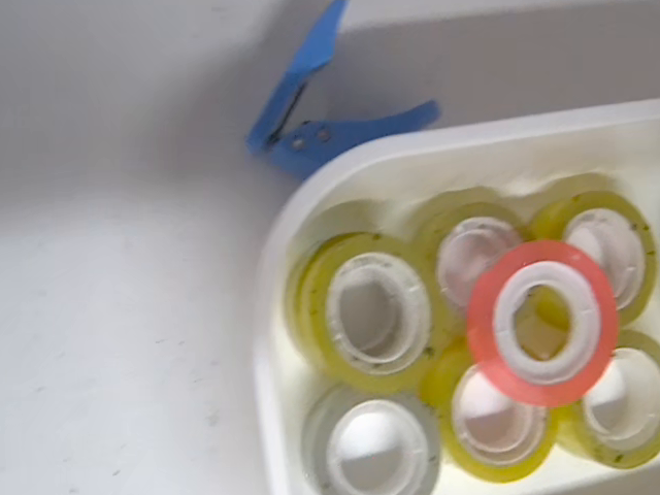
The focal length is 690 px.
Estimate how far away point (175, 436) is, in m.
0.242
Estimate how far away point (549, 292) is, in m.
0.249
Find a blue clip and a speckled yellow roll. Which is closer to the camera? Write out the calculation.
Blue clip: pixel (294, 143), depth ≈ 23.2 cm
Speckled yellow roll: pixel (597, 221), depth ≈ 26.0 cm
Depths: 23.2 < 26.0
Closer: blue clip
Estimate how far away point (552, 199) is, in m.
0.260
